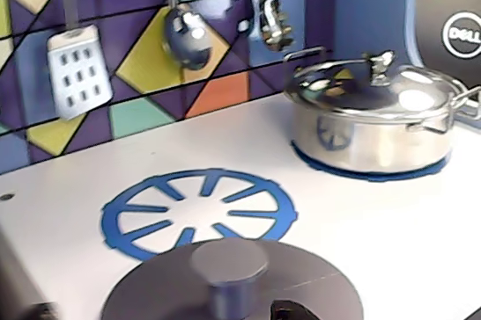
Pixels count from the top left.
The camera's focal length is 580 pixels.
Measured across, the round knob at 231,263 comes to 0.8 in.
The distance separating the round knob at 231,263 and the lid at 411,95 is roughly 6.8 in.
